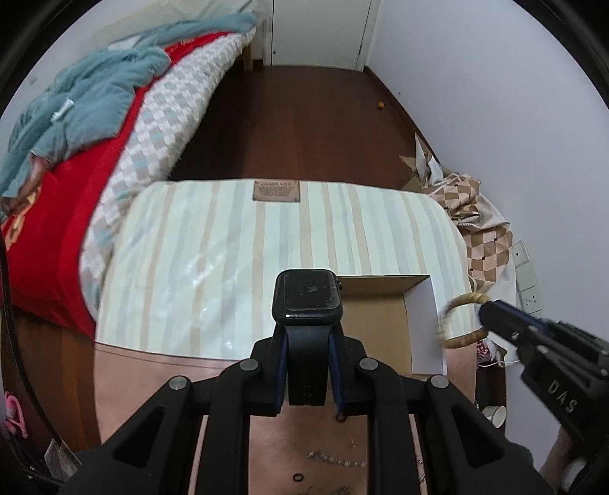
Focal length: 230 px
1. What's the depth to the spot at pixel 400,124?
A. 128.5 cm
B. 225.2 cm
A
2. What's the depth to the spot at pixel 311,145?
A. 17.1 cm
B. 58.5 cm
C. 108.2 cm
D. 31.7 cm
C
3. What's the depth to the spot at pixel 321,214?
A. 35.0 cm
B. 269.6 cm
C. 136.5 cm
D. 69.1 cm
A
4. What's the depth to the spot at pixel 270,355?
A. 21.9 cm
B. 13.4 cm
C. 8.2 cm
C
